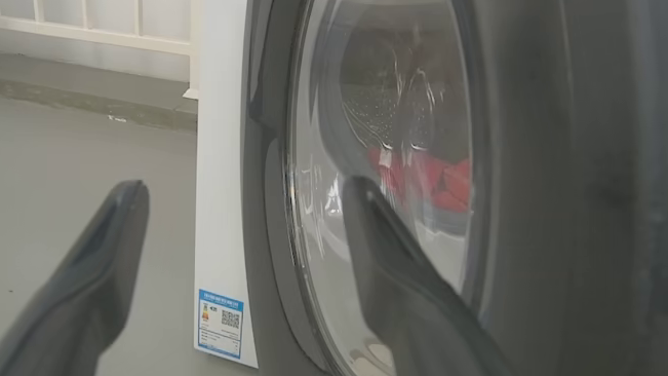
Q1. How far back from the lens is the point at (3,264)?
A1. 84 cm

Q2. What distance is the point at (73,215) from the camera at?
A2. 97 cm

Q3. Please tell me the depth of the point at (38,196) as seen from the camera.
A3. 101 cm

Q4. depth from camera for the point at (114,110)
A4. 140 cm

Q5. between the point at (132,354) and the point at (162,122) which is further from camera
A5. the point at (162,122)

